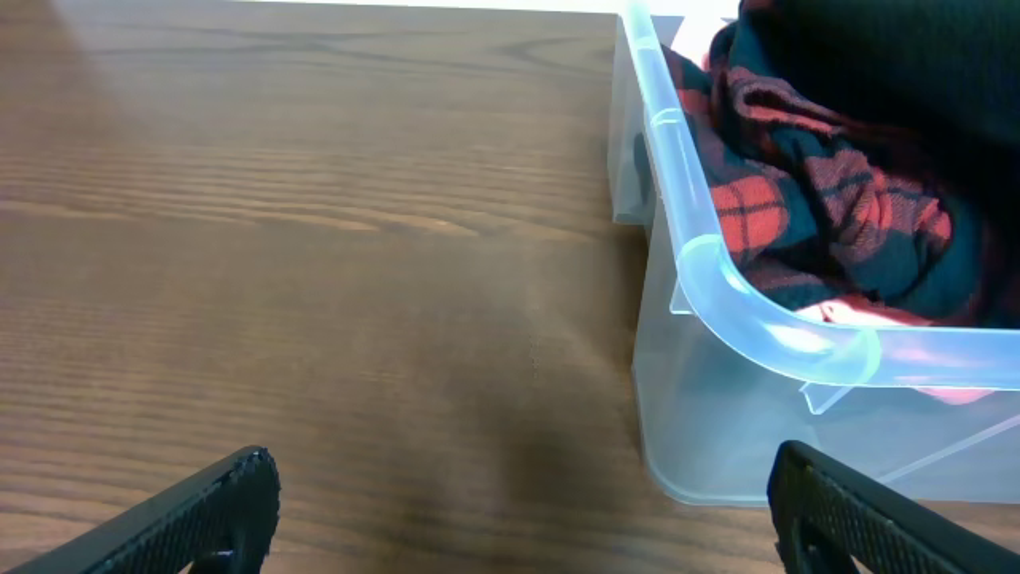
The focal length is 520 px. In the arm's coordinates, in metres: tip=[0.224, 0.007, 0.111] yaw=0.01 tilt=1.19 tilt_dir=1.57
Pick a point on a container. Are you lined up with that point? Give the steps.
Container: pixel (710, 359)
Where the gripper would land if it went straight down: below the picture
Error right in the picture ≈ 0.055 m
Error up in the picture ≈ 0.041 m
Picture right, in the arm's axes = (cos(yaw), sin(yaw)) = (cos(0.01), sin(0.01)) = (1.000, 0.010)
Picture up, in the arm's axes = (-sin(yaw), cos(yaw)) = (-0.010, 1.000)
Move = error right × picture right + error up × picture up = 0.055 × (1.000, 0.010) + 0.041 × (-0.010, 1.000) = (0.055, 0.042) m
Target = tip + move = (0.224, 0.007) + (0.055, 0.042) = (0.279, 0.049) m
Length of the move = √(0.055² + 0.042²) = 0.069 m
Lined up (within 0.02 m)? 0.069 ≥ 0.02, so no
